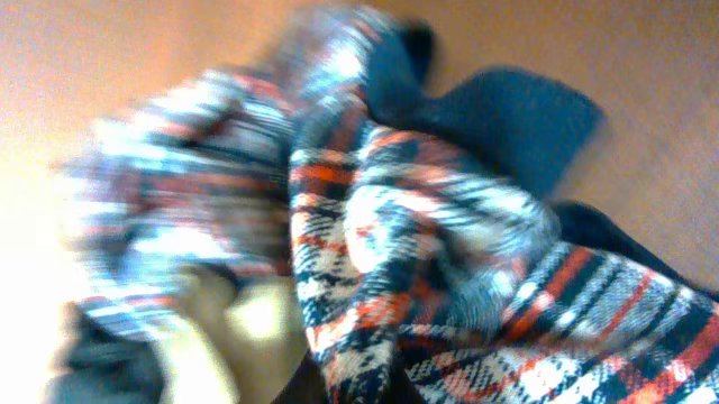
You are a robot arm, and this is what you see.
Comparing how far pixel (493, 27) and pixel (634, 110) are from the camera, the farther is pixel (493, 27).
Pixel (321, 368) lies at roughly 0.06 m from the camera.
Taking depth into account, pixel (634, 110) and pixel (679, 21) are 0.03 m apart.
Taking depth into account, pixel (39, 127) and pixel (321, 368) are 0.42 m apart.
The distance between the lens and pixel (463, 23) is 0.18 m.
